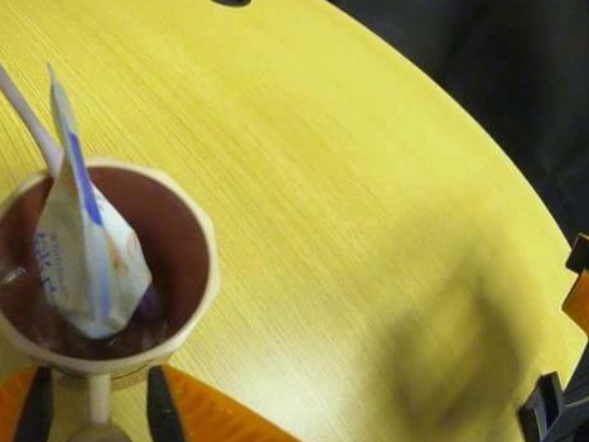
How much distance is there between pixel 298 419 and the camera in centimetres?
21.7

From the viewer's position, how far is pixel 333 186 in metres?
0.311

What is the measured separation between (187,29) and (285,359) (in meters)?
0.328

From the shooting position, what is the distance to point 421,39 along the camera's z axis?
0.679 metres

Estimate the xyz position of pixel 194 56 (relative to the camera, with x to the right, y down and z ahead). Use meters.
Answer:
(-0.077, -0.163, 0.322)

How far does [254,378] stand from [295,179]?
0.514ft

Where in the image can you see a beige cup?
(101, 366)

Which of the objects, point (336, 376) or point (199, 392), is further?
point (336, 376)

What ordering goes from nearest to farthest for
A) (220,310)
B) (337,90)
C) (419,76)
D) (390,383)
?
(220,310) < (390,383) < (337,90) < (419,76)

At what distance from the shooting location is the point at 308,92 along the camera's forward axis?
35.6 centimetres

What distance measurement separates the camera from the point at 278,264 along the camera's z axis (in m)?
0.259

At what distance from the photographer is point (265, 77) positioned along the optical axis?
34.3cm

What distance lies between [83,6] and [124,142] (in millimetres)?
199

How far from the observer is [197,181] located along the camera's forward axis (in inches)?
10.26

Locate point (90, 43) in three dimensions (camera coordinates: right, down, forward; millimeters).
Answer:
(-161, -176, 283)

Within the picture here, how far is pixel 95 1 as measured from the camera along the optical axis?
1.027ft

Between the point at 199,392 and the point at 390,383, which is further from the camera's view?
the point at 390,383

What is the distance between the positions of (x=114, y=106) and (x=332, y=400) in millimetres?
273
